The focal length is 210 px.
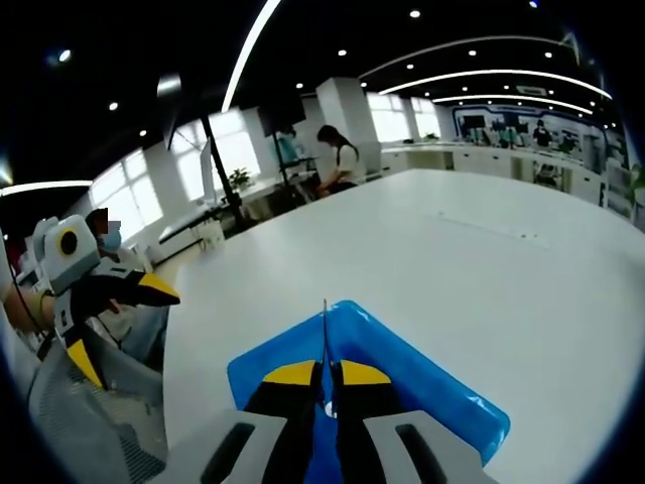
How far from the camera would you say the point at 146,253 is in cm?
312.3

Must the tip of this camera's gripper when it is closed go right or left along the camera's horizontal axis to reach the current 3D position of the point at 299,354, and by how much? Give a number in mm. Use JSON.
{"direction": "left", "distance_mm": 26}

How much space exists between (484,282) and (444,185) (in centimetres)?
55.0

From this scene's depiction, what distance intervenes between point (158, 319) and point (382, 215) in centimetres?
87.3

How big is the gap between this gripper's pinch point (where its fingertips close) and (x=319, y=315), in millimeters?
54

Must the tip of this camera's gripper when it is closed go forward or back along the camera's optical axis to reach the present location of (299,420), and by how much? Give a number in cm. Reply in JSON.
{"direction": "back", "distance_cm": 7.2}

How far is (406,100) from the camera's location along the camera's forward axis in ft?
14.506

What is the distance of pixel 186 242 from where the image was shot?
138.03 inches

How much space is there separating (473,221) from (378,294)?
290 mm

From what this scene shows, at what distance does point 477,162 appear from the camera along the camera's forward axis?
178.2 cm

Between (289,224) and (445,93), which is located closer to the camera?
(289,224)

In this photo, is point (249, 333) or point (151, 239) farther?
point (151, 239)

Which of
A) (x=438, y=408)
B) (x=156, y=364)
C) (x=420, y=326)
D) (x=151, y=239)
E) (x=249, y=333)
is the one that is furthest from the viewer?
(x=151, y=239)

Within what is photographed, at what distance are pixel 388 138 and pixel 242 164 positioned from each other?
3.511 metres

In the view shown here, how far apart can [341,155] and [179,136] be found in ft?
10.750

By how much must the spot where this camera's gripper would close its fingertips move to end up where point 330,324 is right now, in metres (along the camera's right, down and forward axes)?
(0.000, -0.004, 0.053)

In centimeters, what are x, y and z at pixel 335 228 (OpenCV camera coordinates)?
(2.3, -6.8, 49.4)

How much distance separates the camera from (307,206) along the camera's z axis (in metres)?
0.745

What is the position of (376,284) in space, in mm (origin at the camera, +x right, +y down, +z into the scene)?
(69, 37, 278)

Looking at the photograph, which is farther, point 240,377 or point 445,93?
point 445,93

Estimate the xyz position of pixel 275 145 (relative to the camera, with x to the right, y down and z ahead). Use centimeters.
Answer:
(-42.7, -96.4, 162.2)

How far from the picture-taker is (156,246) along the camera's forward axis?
10.526 feet

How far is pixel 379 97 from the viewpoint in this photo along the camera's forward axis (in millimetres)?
4104

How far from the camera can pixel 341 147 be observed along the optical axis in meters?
1.816

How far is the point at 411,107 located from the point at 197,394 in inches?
264.59

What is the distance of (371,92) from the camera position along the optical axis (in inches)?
156.32

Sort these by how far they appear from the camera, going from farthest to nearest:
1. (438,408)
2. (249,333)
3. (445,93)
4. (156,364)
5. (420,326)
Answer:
1. (445,93)
2. (156,364)
3. (249,333)
4. (420,326)
5. (438,408)
